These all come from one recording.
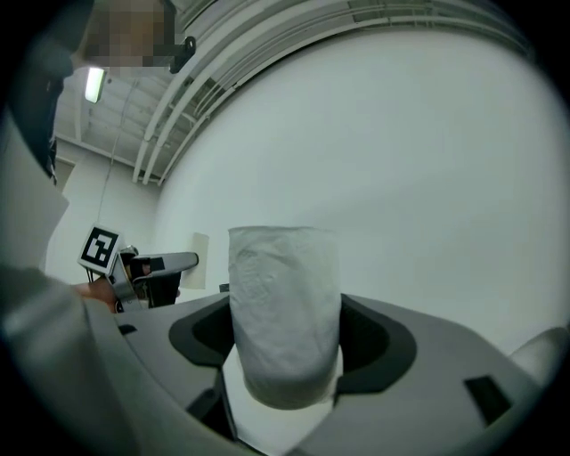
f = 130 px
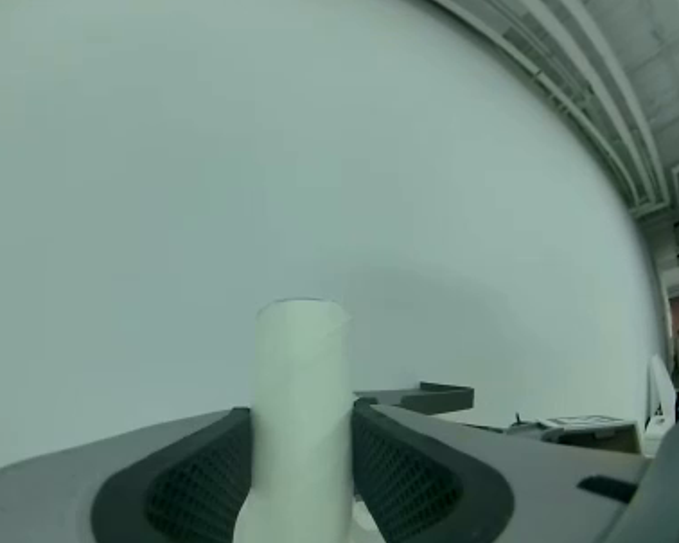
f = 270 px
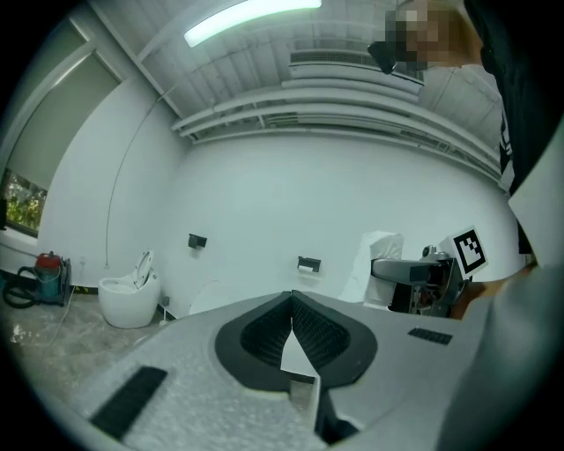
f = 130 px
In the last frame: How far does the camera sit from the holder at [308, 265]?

~1006 mm

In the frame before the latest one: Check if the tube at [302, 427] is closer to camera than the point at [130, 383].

Yes

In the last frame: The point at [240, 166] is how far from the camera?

~1461 mm

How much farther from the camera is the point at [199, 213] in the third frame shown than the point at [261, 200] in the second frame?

1068 mm

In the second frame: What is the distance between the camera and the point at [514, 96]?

~985 mm

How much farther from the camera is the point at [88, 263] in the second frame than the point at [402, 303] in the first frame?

41 mm

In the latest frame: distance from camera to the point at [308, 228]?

~1115 mm

